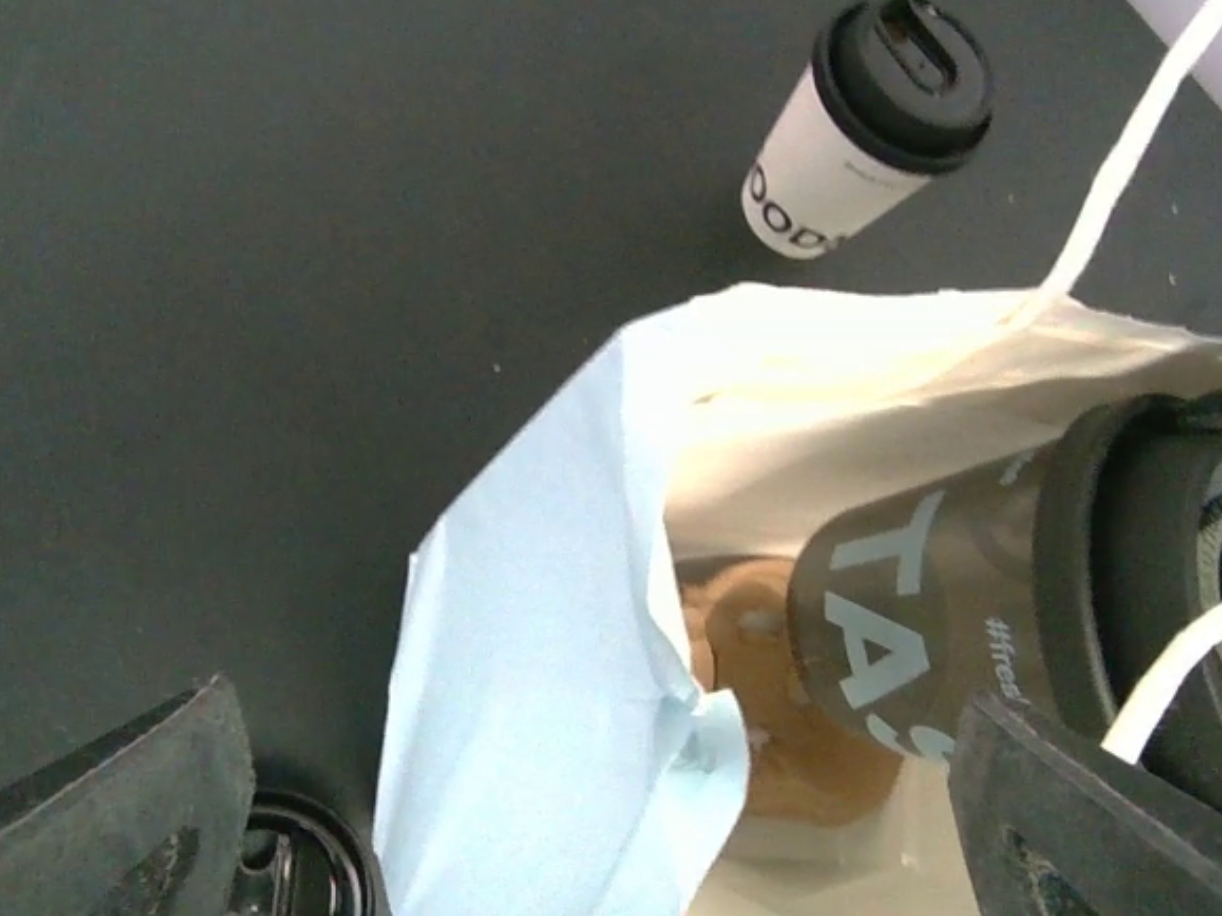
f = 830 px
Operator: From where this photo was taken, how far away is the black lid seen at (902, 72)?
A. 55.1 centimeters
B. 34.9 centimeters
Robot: B
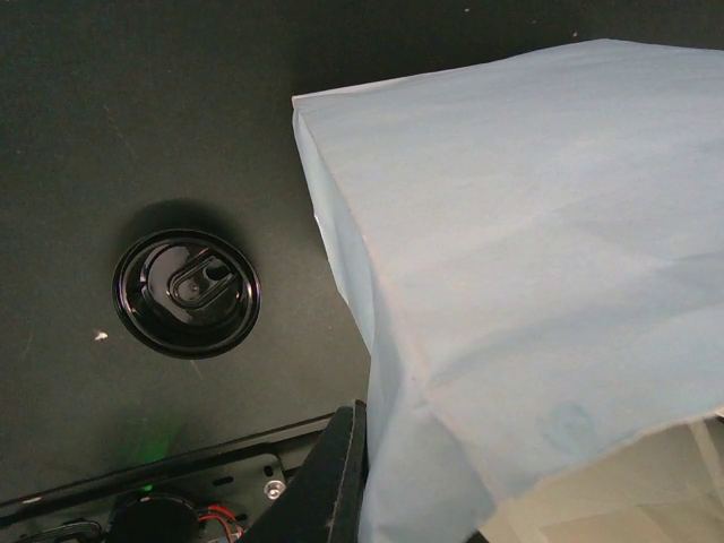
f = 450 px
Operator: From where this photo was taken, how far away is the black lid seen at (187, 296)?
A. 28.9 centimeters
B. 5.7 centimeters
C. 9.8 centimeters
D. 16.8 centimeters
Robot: A
